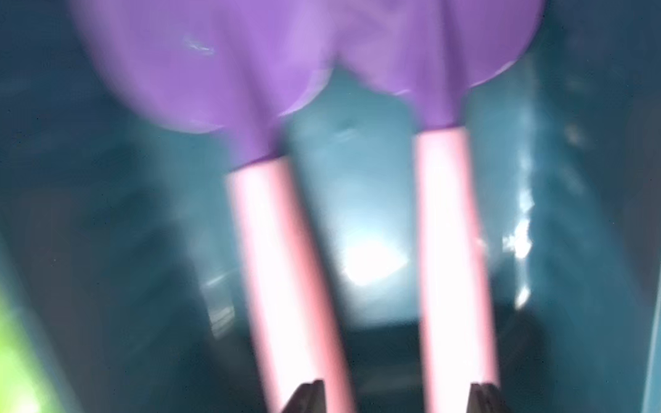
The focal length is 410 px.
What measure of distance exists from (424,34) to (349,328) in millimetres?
118

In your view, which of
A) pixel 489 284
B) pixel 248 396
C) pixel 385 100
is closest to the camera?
pixel 385 100

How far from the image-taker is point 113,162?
0.494 feet

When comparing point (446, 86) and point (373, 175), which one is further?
point (373, 175)

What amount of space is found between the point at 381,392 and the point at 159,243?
0.11m

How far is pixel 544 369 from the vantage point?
0.16 m

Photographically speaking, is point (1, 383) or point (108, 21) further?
point (1, 383)

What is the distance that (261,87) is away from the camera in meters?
0.14

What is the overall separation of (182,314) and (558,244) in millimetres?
147

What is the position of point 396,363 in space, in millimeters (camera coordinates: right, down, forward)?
(31, 65, 190)

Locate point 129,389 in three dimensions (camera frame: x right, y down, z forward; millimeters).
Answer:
(-64, 56, 159)

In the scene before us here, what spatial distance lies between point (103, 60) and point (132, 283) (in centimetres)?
7.0

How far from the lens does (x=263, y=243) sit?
0.504 feet

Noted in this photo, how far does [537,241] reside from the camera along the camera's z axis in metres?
0.15

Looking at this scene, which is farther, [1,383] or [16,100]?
[1,383]

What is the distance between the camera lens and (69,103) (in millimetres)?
134

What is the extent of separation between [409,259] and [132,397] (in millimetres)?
104

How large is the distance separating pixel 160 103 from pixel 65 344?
0.07 meters

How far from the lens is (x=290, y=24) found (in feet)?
0.43

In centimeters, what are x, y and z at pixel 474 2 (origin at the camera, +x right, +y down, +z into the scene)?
(4.5, -5.9, 11.9)

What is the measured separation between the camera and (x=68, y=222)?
0.14 metres

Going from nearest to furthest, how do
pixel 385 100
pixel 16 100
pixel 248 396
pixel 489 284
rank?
pixel 16 100, pixel 385 100, pixel 489 284, pixel 248 396

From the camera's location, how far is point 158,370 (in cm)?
17.1
